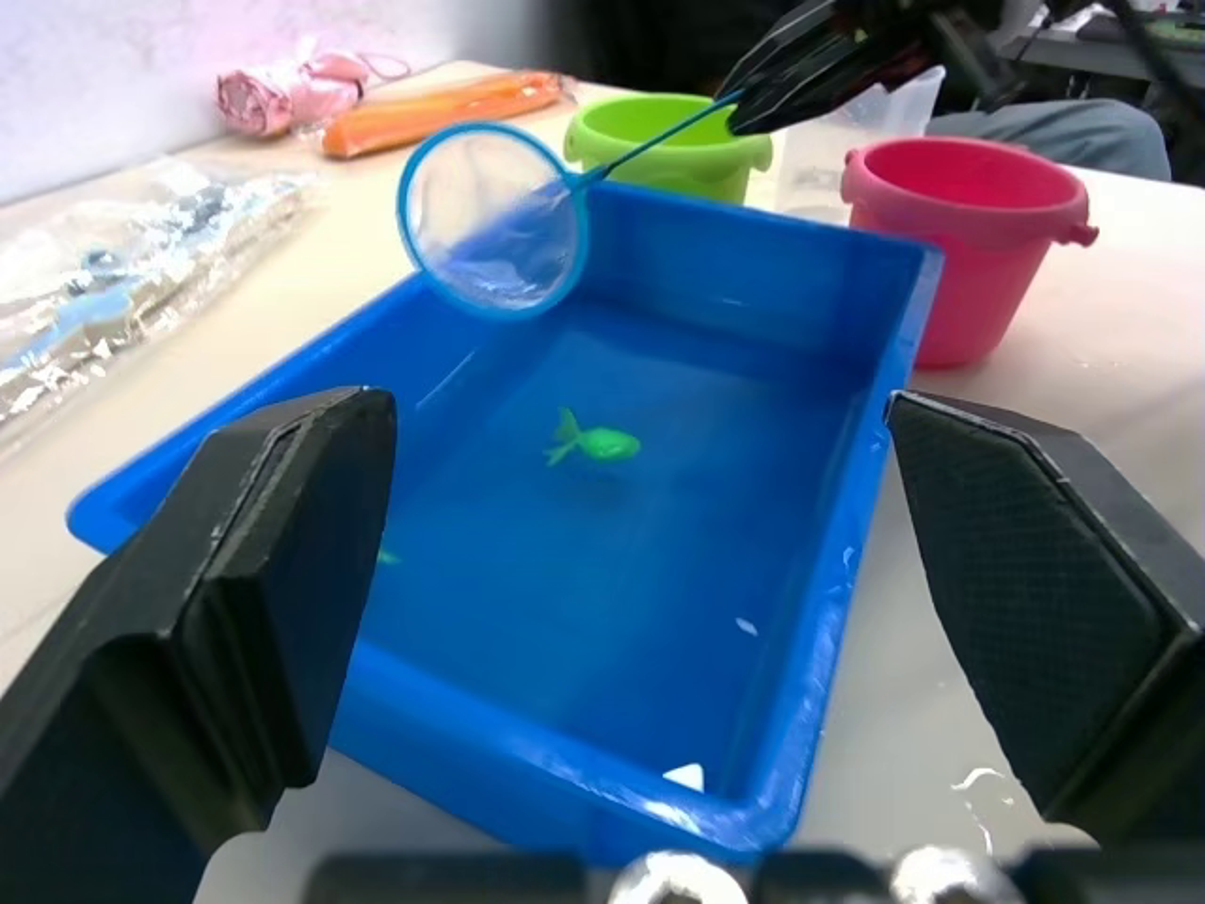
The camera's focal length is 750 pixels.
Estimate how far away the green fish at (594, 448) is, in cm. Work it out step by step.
Actual size: about 3.5 cm
Edges: (554, 436), (629, 459)
Size in the image = sqrt((629 - 554)^2 + (459 - 436)^2) = 78 px
Distance from the camera = focal length * actual size / size in the image = 750 * 3.5 / 78 = 33.7 cm
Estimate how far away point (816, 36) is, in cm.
30.3
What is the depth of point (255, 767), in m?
0.065
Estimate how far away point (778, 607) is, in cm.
25.1
